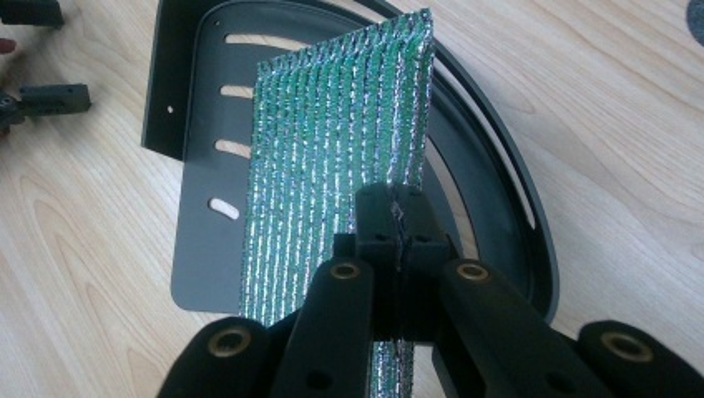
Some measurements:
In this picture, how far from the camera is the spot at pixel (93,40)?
29.6 cm
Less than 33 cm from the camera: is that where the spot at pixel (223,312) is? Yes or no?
Yes
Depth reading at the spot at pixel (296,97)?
14.4 cm
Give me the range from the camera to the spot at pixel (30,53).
31.3 cm
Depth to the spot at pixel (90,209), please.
26.9 cm
